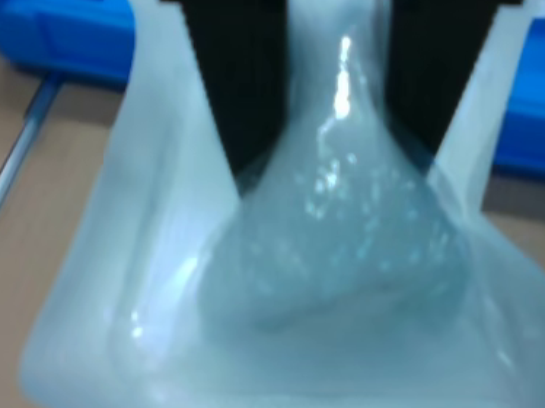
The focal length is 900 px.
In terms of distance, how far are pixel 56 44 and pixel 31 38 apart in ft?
0.034

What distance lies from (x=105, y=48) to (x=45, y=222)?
7.7 centimetres

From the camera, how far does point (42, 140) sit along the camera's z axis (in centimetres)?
40.4

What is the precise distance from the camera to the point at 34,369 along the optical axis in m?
0.338

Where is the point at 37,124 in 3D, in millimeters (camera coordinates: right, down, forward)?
(-105, -36, 409)

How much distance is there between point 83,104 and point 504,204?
0.195m

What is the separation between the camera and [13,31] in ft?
1.267

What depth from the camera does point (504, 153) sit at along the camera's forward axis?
0.378m

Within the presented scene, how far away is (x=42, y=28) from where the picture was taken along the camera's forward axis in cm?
37.9

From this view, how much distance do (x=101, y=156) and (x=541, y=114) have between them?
18.7 centimetres

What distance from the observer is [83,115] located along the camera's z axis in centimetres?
41.3

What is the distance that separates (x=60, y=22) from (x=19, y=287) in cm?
10.9

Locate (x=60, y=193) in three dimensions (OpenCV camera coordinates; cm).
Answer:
(-9.1, -0.5, 38.9)

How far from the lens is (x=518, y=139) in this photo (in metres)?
0.364

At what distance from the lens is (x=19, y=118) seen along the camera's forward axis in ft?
1.346

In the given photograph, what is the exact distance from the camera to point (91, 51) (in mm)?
385

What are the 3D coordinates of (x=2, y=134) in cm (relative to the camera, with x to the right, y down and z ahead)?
(-11.9, -3.1, 40.5)
